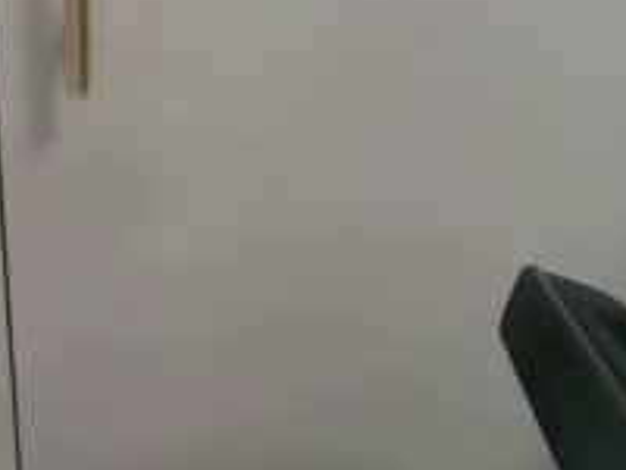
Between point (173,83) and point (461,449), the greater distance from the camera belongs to point (461,449).
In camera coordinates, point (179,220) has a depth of 509 millimeters.
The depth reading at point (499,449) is 664 millimeters.
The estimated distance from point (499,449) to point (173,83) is 334 millimeters.
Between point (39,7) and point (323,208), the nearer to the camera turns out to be point (39,7).
